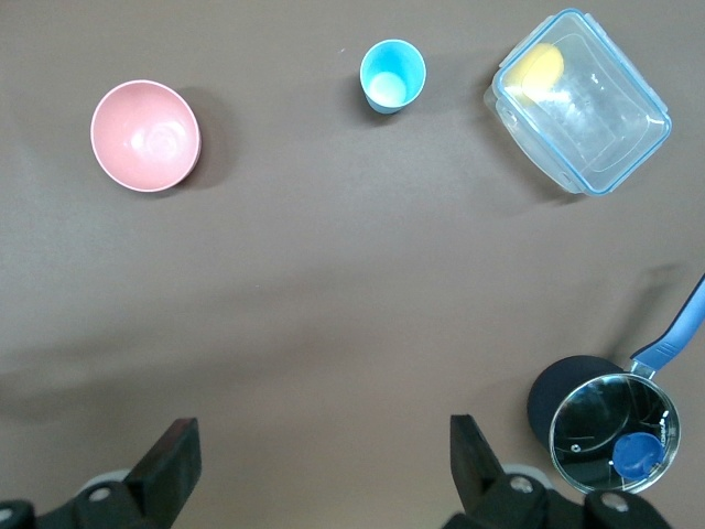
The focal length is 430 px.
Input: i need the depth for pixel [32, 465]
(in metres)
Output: 0.634 metres
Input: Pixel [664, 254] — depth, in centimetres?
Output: 60.5 centimetres
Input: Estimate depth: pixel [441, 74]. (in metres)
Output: 0.570 metres
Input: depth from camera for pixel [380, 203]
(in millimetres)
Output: 591 millimetres
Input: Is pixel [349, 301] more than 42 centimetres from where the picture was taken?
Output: Yes
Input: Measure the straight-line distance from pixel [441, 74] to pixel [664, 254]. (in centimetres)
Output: 40.8 centimetres
